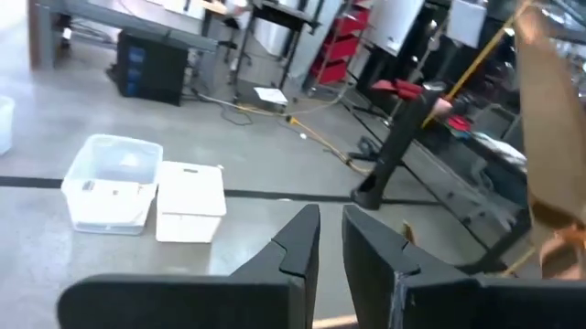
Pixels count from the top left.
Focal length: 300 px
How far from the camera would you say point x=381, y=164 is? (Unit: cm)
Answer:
Maybe 223.6 centimetres.
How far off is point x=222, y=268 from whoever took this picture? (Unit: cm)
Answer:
I'd say 139.7 centimetres.
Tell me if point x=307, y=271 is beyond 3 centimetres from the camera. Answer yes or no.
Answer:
Yes
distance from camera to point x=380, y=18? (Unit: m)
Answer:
Maybe 3.875 metres.
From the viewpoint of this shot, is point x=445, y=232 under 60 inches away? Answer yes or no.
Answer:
No
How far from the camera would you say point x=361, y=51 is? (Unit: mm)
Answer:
Approximately 4226 millimetres.
